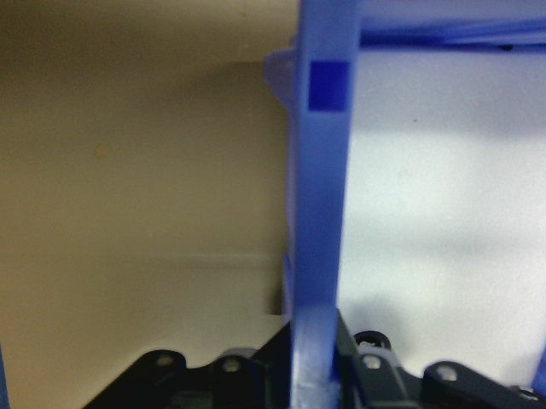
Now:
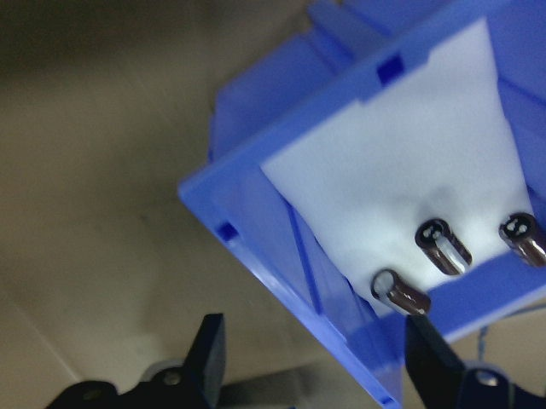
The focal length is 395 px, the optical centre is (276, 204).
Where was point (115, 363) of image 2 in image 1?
out of view
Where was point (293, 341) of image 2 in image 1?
out of view
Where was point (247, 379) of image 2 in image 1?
out of view
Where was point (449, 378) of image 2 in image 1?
on the gripper
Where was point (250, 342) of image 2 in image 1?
out of view
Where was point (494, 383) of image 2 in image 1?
on the gripper
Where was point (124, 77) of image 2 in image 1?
out of view
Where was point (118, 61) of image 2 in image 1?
out of view
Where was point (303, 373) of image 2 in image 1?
out of view
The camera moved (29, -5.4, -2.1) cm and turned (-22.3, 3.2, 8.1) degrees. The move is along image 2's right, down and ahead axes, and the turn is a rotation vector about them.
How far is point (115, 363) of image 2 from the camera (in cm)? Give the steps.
Match in image 1: out of view, so can't triangulate
Estimated depth ≈ 41.0 cm
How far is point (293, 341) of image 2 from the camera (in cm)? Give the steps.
Match in image 1: out of view, so can't triangulate
Estimated depth ≈ 42.3 cm
